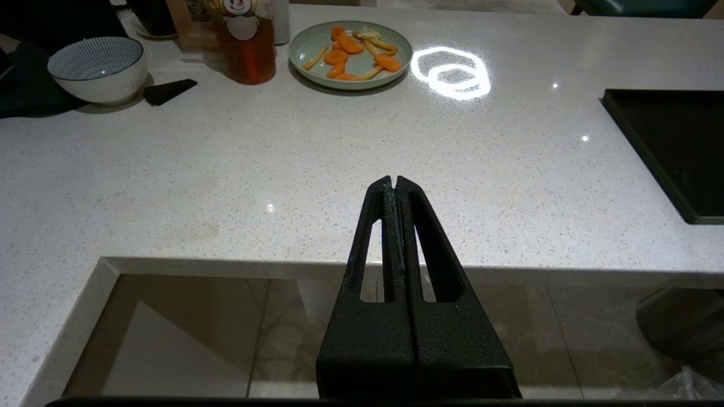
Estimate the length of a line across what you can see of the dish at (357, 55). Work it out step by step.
Actual size: about 19.8 cm
Endpoints: (289, 55), (411, 55)
Size in pixels = 411 - 289 = 122 px
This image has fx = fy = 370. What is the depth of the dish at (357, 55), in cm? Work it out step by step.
Depth = focal length * actual size / size in pixels = 370 * 19.8 / 122 = 60.0 cm
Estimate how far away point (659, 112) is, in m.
0.54
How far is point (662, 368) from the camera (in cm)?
114.7
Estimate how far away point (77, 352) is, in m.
0.34
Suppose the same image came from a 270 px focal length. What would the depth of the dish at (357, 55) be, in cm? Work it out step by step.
Depth = focal length * actual size / size in pixels = 270 * 19.8 / 122 = 43.8 cm
